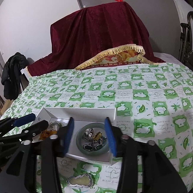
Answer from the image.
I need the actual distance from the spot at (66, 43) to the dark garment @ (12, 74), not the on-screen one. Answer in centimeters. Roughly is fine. 83 cm
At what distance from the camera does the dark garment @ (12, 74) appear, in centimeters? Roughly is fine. 66 cm
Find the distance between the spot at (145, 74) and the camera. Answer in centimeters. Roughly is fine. 29 cm
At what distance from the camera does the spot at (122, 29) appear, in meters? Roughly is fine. 0.28 m
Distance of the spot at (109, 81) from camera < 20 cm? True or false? false
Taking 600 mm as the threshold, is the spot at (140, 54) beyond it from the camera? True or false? false
